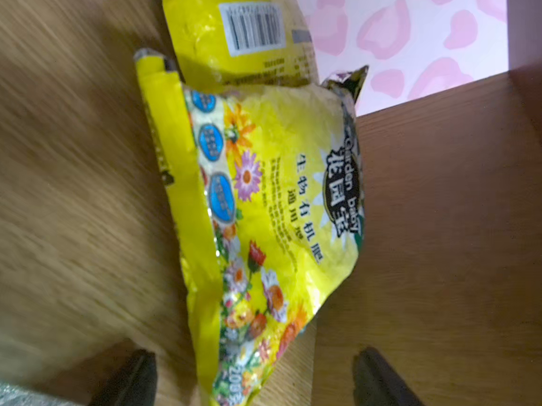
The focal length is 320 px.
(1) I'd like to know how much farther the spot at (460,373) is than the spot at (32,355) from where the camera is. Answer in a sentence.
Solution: Measured from the camera, the spot at (460,373) sits behind the spot at (32,355) by 9.4 cm.
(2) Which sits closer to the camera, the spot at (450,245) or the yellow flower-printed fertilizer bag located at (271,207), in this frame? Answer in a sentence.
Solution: Depth-wise, of the spot at (450,245) and the yellow flower-printed fertilizer bag located at (271,207), the nearer is the yellow flower-printed fertilizer bag located at (271,207).
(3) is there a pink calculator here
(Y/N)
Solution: N
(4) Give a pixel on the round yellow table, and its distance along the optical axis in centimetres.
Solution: This image doesn't seem to have a round yellow table in it.
